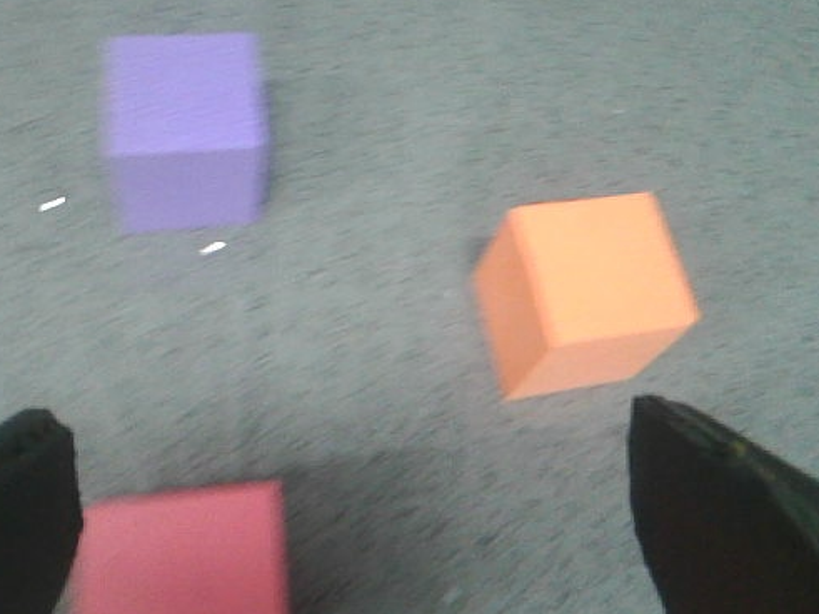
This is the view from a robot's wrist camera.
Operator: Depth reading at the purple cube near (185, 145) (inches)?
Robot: 12.7
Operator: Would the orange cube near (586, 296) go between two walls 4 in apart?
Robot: Yes.
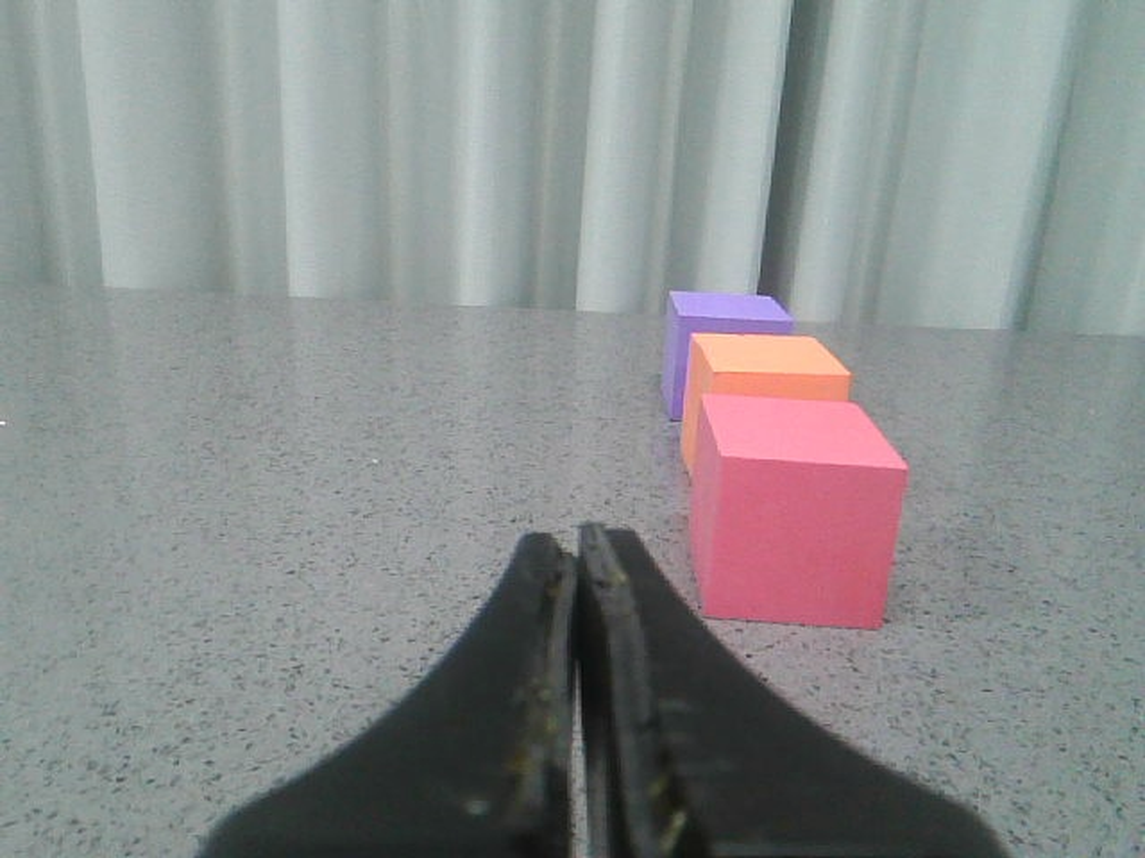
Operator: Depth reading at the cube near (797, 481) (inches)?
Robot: 11.1
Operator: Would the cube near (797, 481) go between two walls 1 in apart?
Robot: No.
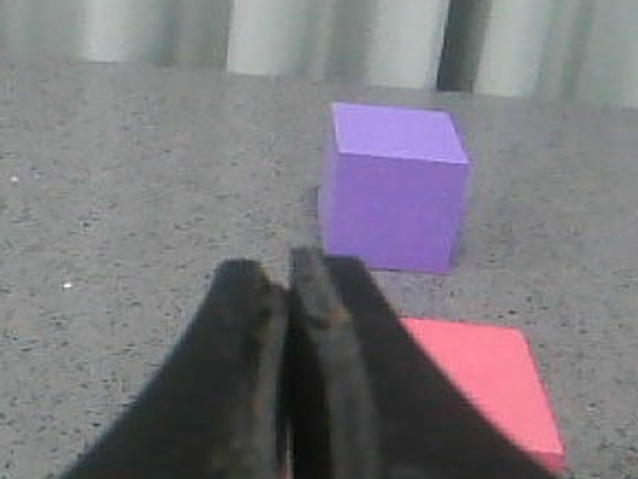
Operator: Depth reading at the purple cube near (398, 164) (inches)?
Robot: 19.4
